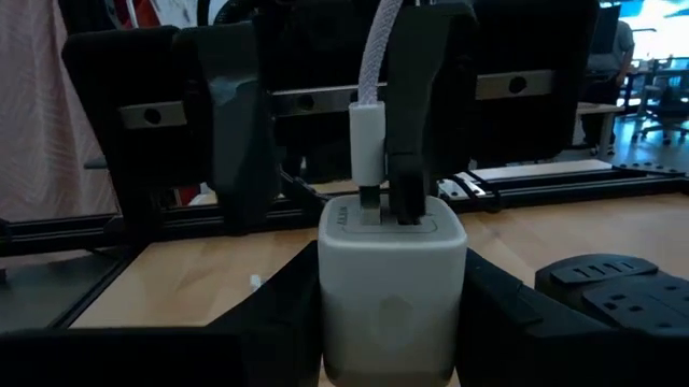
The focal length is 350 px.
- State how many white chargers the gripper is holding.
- One
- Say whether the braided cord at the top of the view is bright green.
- No, the braided cord is a pale greyish colour.
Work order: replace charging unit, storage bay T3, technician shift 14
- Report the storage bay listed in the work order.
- The storage bay listed is T3.
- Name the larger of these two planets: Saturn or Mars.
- Saturn
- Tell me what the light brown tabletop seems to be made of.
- Wood
- Give me the depth of the spot at pixel column 575, row 259. Tell me briefly.
- 29.0 cm.
- How far off is the white cube adapter located at column 390, row 281 from whoever took this picture? Answer in a sentence.
- The depth is 7.5 cm.
